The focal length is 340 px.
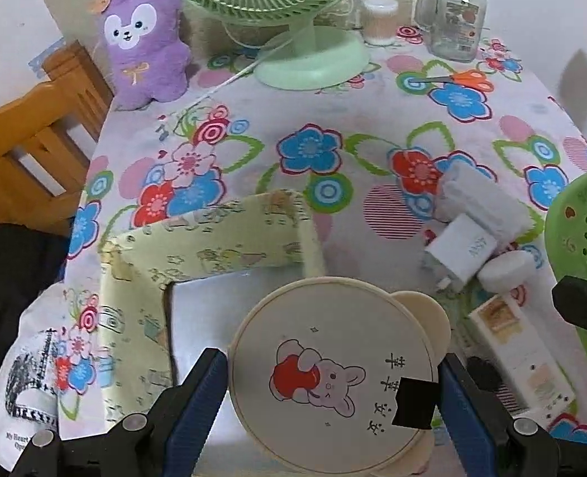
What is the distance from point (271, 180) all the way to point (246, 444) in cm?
26.2

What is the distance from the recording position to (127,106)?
0.489 meters

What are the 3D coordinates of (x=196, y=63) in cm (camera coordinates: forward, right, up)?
(53.5, -17.6, 30.9)

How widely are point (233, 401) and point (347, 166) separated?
29.4 cm

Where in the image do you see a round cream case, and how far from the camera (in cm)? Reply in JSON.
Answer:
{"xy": [333, 377], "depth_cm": 10.7}

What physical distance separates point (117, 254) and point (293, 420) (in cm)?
19.5

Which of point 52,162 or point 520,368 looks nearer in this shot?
point 520,368

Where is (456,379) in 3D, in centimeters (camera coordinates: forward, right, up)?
(9.0, 5.0, -4.3)

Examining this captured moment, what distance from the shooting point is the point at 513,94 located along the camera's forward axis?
394 millimetres

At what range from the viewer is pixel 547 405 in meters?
0.194

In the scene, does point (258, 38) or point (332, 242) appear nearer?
point (332, 242)

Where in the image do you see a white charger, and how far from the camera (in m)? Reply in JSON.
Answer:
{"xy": [464, 246], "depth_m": 0.268}

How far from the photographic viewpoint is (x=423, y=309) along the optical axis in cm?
10.7

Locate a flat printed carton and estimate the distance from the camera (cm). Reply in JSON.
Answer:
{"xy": [520, 355], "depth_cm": 21.9}

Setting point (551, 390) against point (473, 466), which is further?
point (551, 390)

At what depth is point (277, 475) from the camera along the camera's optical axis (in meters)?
0.195

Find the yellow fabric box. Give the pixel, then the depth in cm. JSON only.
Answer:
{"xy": [207, 266], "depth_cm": 28.4}

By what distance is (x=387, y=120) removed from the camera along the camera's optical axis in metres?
0.389

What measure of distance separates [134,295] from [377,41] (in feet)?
1.646

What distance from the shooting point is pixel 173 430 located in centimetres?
7.2

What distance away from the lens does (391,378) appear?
10.2 centimetres
